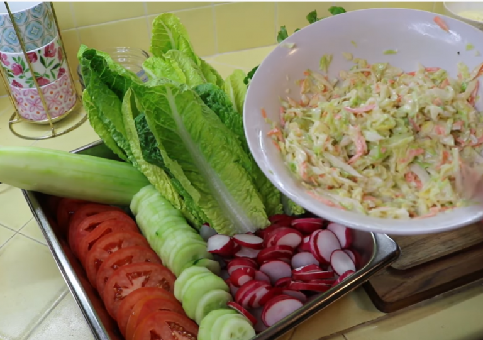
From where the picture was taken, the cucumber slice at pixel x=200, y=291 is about 63 centimeters away.
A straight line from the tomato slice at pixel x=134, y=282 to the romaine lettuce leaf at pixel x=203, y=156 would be 14 centimeters long.
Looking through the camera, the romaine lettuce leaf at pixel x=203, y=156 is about 69 centimeters away.
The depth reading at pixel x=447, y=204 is 59 centimeters.
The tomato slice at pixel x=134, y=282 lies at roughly 65 centimeters from the camera.
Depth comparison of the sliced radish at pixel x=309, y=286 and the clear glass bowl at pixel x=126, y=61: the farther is the clear glass bowl.
